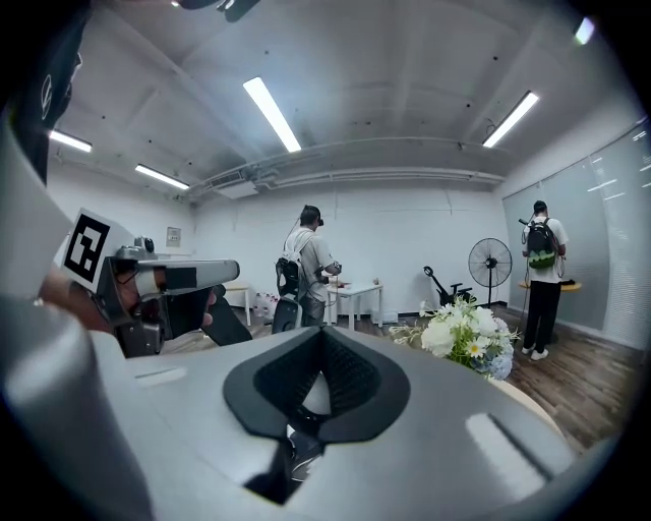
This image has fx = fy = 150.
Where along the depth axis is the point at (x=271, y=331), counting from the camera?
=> roughly 99.3 inches
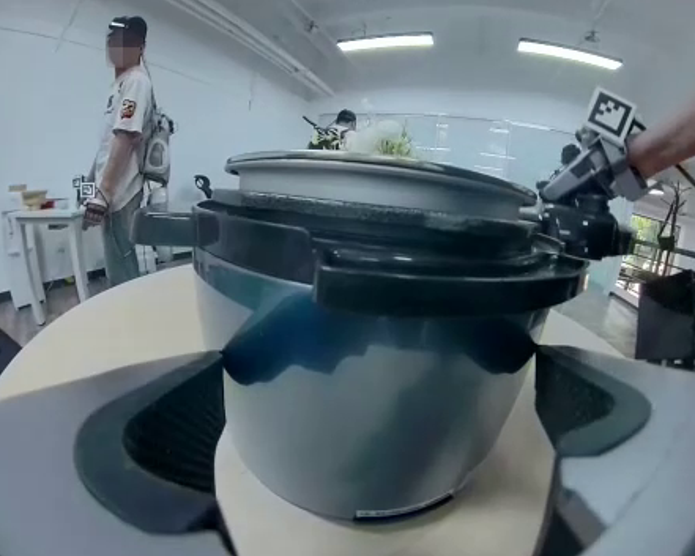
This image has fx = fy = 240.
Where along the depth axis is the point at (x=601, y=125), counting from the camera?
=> roughly 6.1 inches
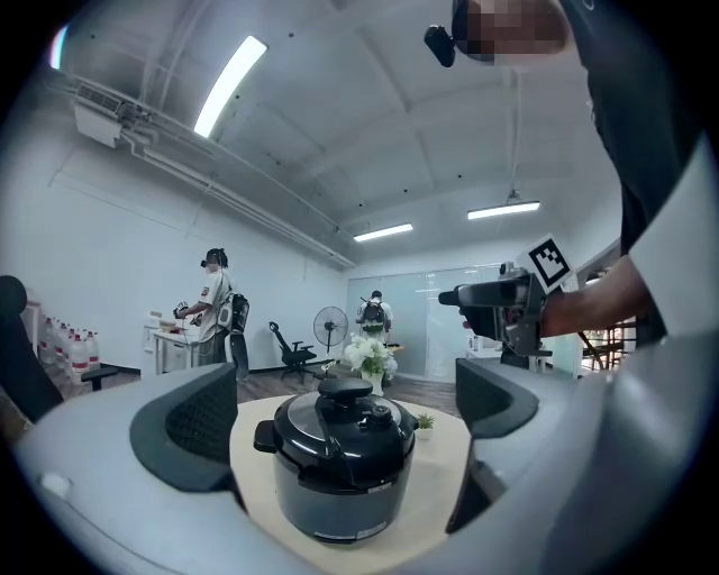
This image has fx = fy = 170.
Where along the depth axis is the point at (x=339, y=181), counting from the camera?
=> roughly 121.9 inches
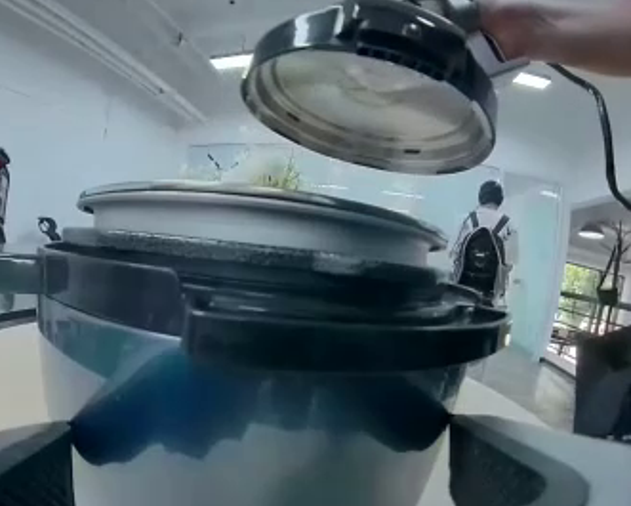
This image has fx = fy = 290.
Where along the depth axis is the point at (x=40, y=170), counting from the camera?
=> roughly 81.5 inches
